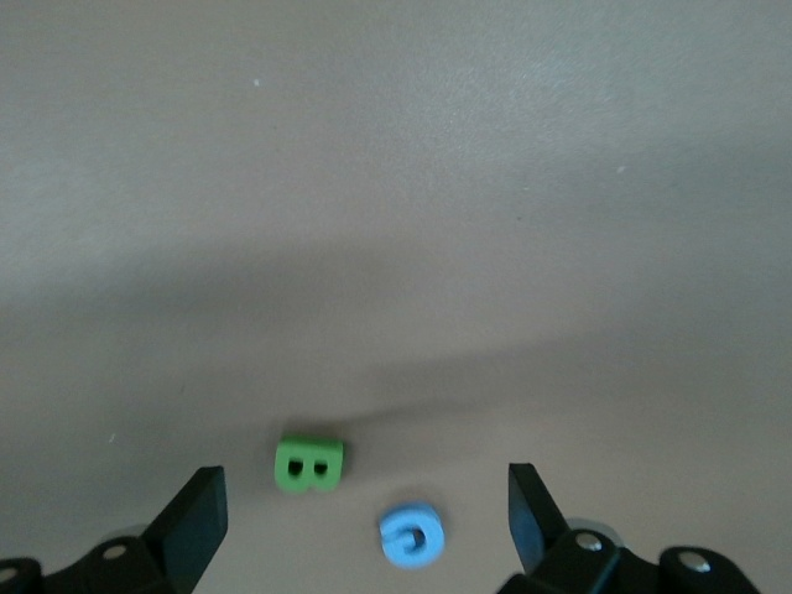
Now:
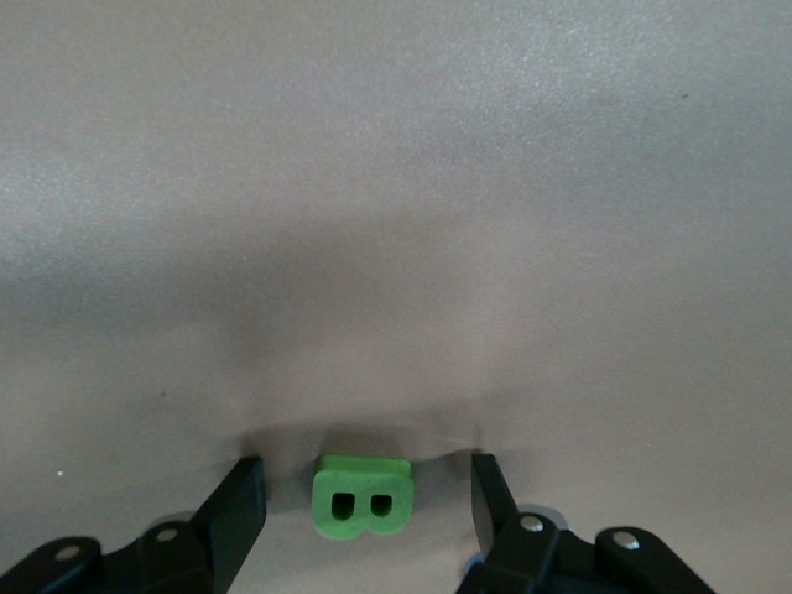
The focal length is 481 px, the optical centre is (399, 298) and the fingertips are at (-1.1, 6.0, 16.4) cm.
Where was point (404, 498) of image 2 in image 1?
[335, 465]
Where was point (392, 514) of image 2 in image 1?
[328, 476]
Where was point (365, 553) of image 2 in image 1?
[310, 504]
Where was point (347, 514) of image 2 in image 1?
[298, 474]
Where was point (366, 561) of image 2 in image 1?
[311, 509]
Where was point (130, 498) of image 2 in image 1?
[157, 459]
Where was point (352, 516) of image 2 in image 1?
[301, 476]
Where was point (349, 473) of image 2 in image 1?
[300, 445]
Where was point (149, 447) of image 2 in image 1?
[172, 423]
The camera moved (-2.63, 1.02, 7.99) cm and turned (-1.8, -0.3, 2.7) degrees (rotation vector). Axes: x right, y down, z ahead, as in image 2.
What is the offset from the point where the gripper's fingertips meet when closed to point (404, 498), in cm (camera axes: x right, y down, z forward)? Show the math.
In image 1: (335, 465)
Lens distortion: small
Corrected for the turn = (335, 465) rotated by (1.8, 0.3, -2.7) degrees = (346, 451)
Shift in x = 346 - 404 = -58 px
Pixels from centre = 346 - 399 = -53 px
Depth = (focal length × move right - pixels from centre × move ahead) / shift = (481 × (-2.63) - (-53) × 7.99) / (-58) = (-1265.03 - (-423.47)) / (-58) = -841.56 / (-58) = 14.5 cm
Right of the camera = (x - centre x) × depth / focal length = (404 - 399) × 14.5 / 481 = 0.2 cm
Down from the camera = (y - centre y) × depth / focal length = (498 - 298) × 14.5 / 481 = 6.0 cm
From the fingertips = (right, down, depth) - fingertips = (0.2, 6.0, 14.5) - (-1.1, 6.0, 16.4) = (1.3, 0.0, -1.9) cm
Between the fingers? yes
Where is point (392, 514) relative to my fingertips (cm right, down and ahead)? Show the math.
In image 1: (328, 476)
Lens distortion: small
Corrected for the turn = (328, 476) rotated by (1.8, 0.3, -2.7) degrees = (339, 462)
Shift in x = 339 - 392 = -53 px
Pixels from centre = 339 - 399 = -60 px
Depth = (focal length × move right - pixels from centre × move ahead) / shift = (481 × (-2.63) - (-60) × 7.99) / (-53) = (-1265.03 - (-479.4)) / (-53) = -785.63 / (-53) = 14.8 cm
Right of the camera = (x - centre x) × depth / focal length = (392 - 399) × 14.8 / 481 = -0.2 cm
Down from the camera = (y - centre y) × depth / focal length = (514 - 298) × 14.8 / 481 = 6.6 cm
From the fingertips = (right, down, depth) - fingertips = (-0.2, 6.6, 14.8) - (-1.1, 6.0, 16.4) = (0.9, 0.6, -1.6) cm
Between the fingers? yes
